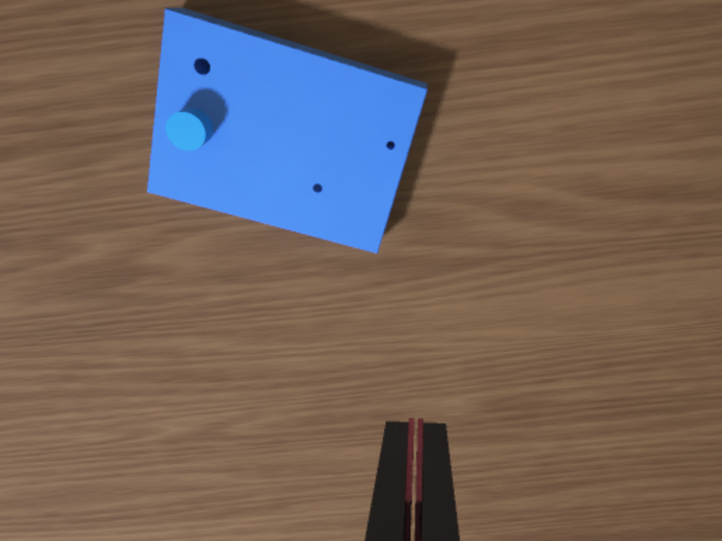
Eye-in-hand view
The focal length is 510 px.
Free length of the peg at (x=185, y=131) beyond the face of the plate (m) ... 0.010 meters
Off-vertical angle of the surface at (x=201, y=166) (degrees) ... 90°
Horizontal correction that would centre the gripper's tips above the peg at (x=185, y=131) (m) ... 0.107 meters
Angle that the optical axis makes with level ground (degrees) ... 61°
